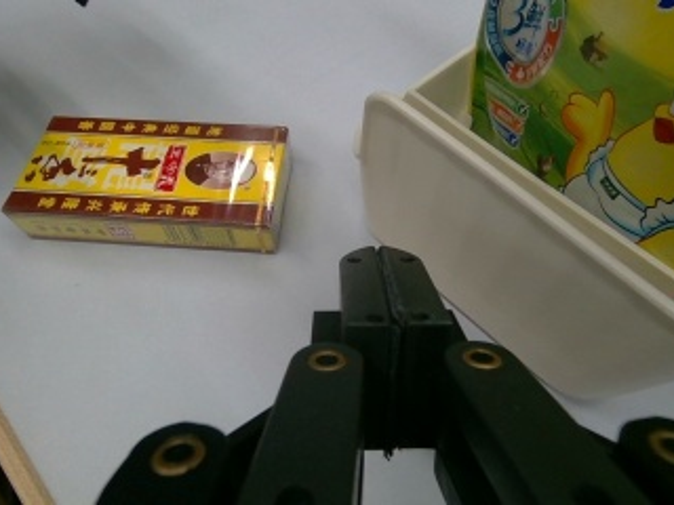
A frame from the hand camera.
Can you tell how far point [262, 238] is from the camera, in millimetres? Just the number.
201

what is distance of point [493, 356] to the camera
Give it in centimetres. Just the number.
7.0

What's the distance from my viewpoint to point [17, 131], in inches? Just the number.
10.1

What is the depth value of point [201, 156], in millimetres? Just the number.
214

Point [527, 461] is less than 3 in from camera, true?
Yes

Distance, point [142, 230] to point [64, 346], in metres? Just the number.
0.058

